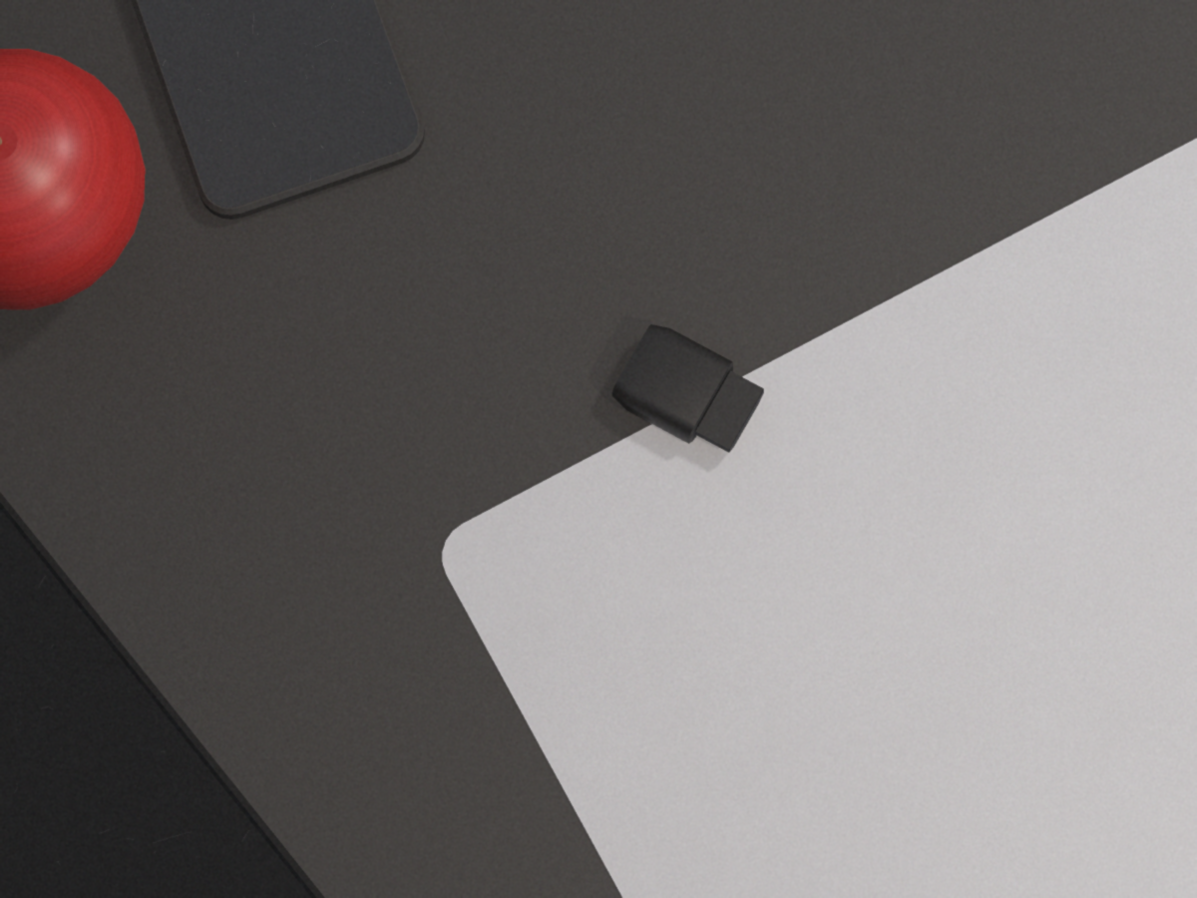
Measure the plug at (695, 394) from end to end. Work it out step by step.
True size ~ 4.3 cm
Endpoints: (629, 359), (747, 422)
Apparent size = sqrt((747 - 629)**2 + (422 - 359)**2) = 134 px
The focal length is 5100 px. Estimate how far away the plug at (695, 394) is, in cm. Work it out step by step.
Distance from the camera = focal length * true size / apparent size = 5100 * 4.3 / 134 = 163.7 cm
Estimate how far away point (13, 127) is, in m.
1.599
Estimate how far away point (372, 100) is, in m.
1.672
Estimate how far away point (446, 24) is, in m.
1.687
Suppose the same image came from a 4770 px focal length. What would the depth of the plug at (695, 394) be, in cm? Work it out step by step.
Distance from the camera = focal length * true size / apparent size = 4770 * 4.3 / 134 = 153.1 cm
